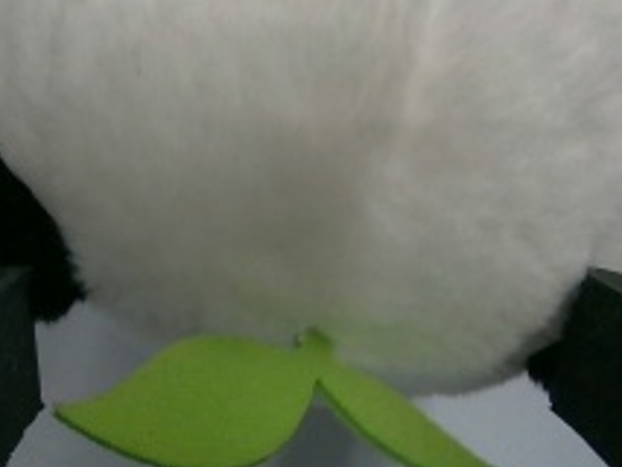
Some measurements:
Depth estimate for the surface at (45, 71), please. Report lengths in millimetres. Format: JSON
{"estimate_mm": 82}
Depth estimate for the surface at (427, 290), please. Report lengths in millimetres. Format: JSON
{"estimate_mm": 98}
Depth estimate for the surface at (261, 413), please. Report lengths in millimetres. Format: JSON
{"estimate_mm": 73}
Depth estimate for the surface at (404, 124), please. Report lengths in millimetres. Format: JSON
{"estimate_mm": 90}
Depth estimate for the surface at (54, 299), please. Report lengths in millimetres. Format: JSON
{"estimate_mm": 93}
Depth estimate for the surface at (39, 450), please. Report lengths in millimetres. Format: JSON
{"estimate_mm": 158}
